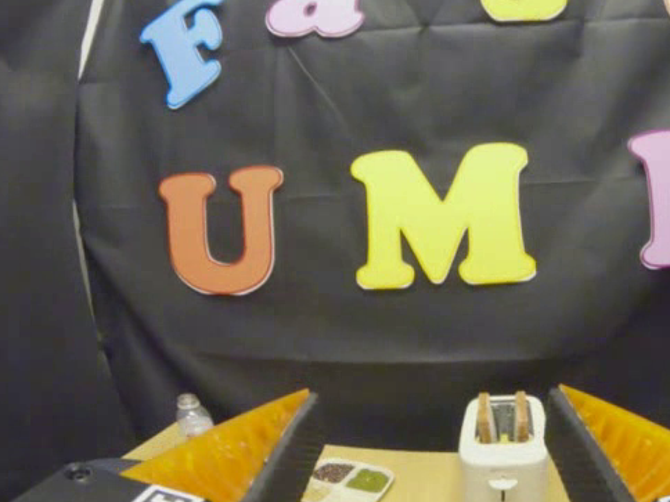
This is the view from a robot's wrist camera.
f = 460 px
> Could you estimate how far the point at column 76, row 371 is from the camera?
92 cm
> camera to the point at column 478, row 450 longer than camera to the point at column 494, row 26? Return a boolean.
False
> What depth does the camera see the point at column 463, row 206 at?
83 cm
